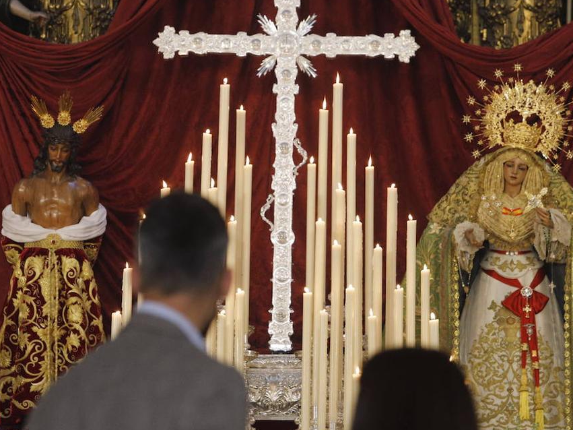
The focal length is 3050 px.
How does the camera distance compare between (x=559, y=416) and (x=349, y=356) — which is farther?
(x=559, y=416)

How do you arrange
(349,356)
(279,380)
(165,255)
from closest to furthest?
(165,255), (349,356), (279,380)

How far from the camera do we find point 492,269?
1565 centimetres

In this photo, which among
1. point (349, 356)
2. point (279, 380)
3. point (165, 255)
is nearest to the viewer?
point (165, 255)

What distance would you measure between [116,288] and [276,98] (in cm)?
141

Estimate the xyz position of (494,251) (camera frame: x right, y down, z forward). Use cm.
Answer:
(107, 19, 1569)

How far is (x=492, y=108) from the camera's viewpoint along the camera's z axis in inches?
635

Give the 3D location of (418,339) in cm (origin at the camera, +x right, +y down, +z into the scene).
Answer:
(64, 60, 1486)

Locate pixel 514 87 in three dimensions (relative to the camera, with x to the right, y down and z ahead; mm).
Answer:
(1210, -678, 16245)

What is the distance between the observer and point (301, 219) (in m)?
17.3

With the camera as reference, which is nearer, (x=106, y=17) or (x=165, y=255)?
(x=165, y=255)

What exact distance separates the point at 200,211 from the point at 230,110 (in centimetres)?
1190

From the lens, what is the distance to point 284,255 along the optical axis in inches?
616

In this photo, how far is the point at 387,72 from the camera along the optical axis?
1743cm

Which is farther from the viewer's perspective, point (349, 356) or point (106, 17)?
point (106, 17)

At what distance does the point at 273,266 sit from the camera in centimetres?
1581

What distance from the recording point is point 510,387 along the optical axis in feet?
50.4

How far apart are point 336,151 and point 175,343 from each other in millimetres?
8825

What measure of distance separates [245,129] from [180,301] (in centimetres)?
1055

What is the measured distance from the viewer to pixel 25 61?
16.6m

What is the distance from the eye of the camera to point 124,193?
670 inches

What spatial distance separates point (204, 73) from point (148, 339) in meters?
11.9

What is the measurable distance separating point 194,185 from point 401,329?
13.6 ft
